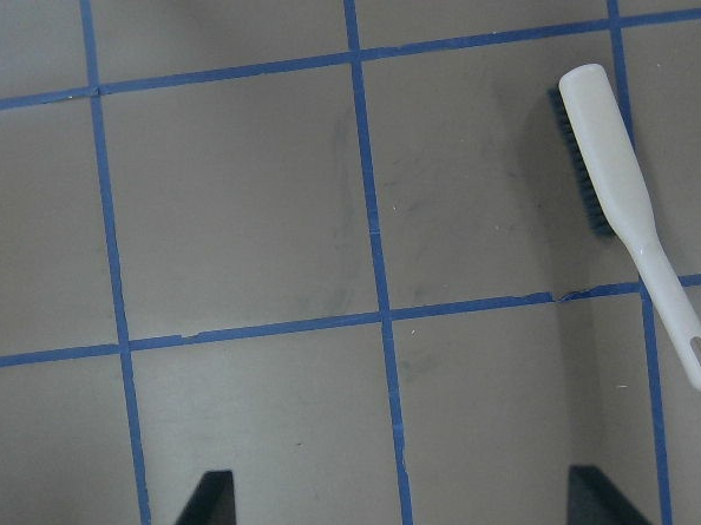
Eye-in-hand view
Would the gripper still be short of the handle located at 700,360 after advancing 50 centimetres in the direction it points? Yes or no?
no

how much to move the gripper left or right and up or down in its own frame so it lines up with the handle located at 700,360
0.246 metres to the right, then 0.026 metres down

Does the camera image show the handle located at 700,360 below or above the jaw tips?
above

